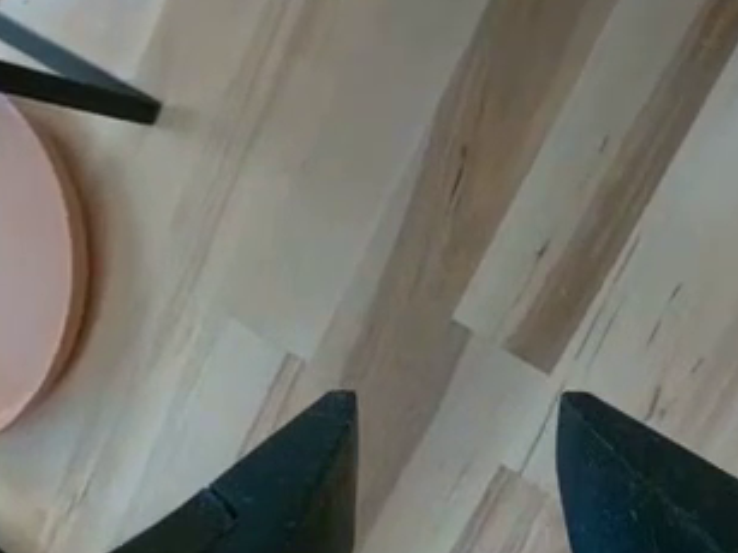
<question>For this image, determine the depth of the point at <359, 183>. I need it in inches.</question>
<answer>The point at <359, 183> sits about 12.5 inches away.</answer>
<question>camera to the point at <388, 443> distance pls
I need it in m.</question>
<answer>Its depth is about 0.317 meters.</answer>
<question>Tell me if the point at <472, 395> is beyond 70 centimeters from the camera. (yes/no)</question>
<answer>No.</answer>
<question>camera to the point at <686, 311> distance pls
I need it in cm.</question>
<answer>Around 27.3 centimeters.</answer>
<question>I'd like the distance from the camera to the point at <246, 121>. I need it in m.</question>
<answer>The camera is 0.336 meters from the point at <246, 121>.</answer>
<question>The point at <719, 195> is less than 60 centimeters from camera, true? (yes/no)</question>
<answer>Yes.</answer>
